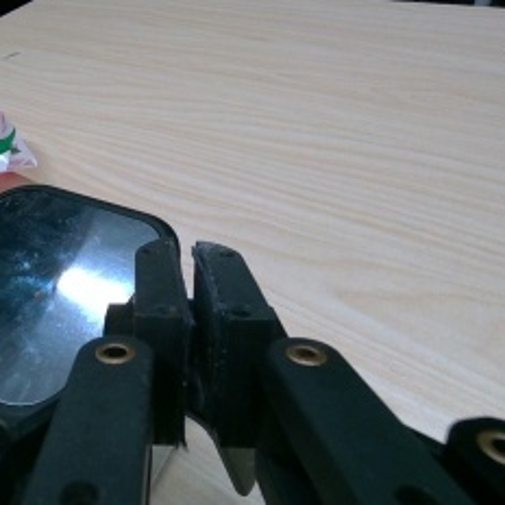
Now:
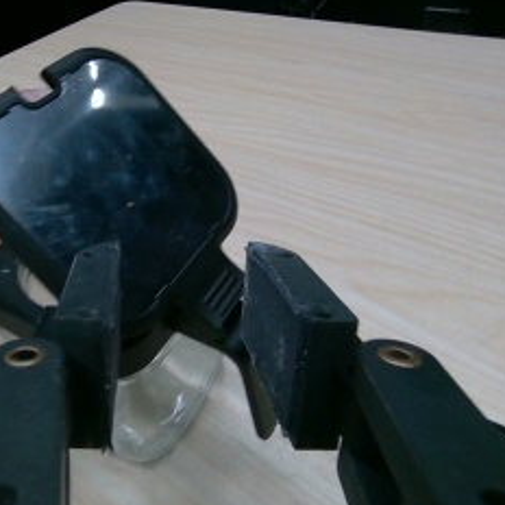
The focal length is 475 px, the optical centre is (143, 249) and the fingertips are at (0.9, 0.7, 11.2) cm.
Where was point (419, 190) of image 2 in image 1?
[397, 177]
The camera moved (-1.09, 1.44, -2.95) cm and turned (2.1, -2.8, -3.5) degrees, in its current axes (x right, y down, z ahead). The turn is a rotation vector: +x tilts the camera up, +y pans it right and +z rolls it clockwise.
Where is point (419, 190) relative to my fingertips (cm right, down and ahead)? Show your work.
Match in image 1: (397, 177)
Lens distortion: small
With the camera's turn undone = (397, 177) rotated by (-2.1, 2.8, 3.5) degrees = (430, 210)
Parallax in y = 210 - 190 = 20 px
Pixels from centre = 210 - 249 = -39 px
Depth = (focal length * move down - pixels from centre * move ahead) / parallax = (475 * 1.44 - (-39) * (-2.95)) / 20 = (684 - 115.05) / 20 = 568.95 / 20 = 28.4 cm
Right of the camera = (x - centre x) * depth / focal length = (419 - 143) * 28.4 / 475 = 16.5 cm
Down from the camera = (y - centre y) * depth / focal length = (190 - 249) * 28.4 / 475 = -3.5 cm
Offset = (right, down, depth) - fingertips = (16.5, -3.5, 28.4) - (0.9, 0.7, 11.2) = (15.6, -4.2, 17.2) cm
Would the fingertips close on that exact spot? no
